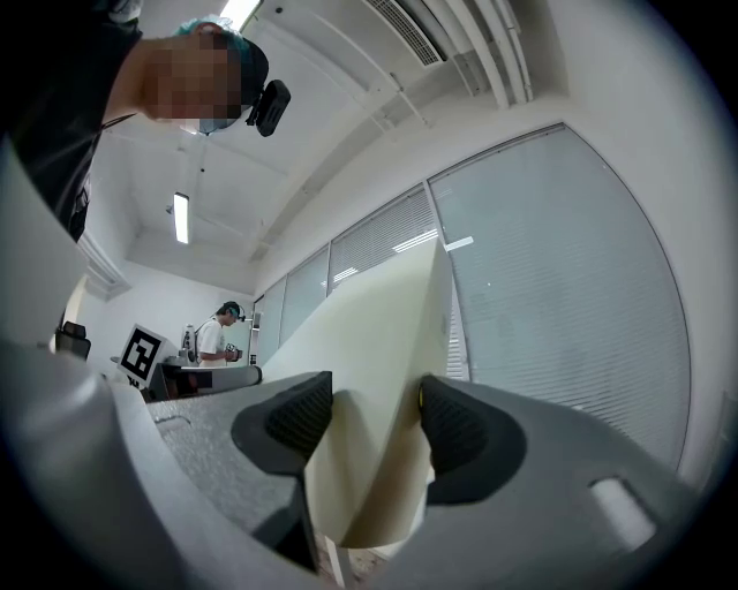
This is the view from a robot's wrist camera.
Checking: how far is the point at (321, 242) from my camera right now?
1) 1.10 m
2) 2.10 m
2) 2.10 m
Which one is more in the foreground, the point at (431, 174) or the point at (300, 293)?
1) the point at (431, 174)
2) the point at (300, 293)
1) the point at (431, 174)
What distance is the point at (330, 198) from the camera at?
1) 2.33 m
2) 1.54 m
1) 2.33 m
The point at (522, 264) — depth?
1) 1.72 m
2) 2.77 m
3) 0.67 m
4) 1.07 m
3) 0.67 m
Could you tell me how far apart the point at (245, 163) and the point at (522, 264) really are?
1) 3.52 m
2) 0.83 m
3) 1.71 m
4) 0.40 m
1) 3.52 m
